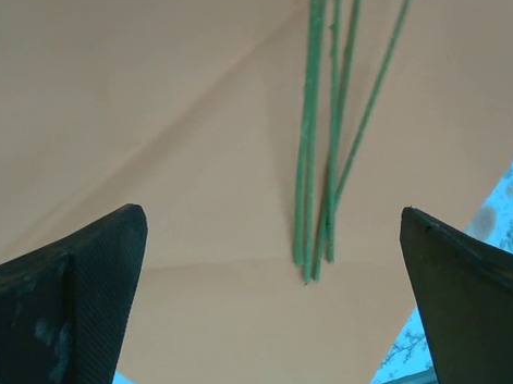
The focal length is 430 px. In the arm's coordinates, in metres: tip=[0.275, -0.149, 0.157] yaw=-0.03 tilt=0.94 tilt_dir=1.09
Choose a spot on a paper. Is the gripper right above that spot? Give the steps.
Paper: at (115, 53)
Where the gripper would land: (159, 178)
Gap right in the picture ≈ -0.026 m
Gap up in the picture ≈ 0.077 m
Picture right, in the arm's axes = (cos(yaw), sin(yaw)) = (cos(-0.03), sin(-0.03)) = (1.000, -0.030)
Picture up, in the arm's axes = (-sin(yaw), cos(yaw)) = (0.030, 1.000)
Move = gap right * picture right + gap up * picture up = -0.026 * (1.000, -0.030) + 0.077 * (0.030, 1.000) = (-0.024, 0.078) m
Target = tip + move = (0.275, -0.149) + (-0.024, 0.078) = (0.251, -0.071) m
Length of the move = sqrt((-0.024)^2 + 0.078^2) = 0.082 m
Lined up (within 0.02 m)? 0.082 >= 0.02, so no
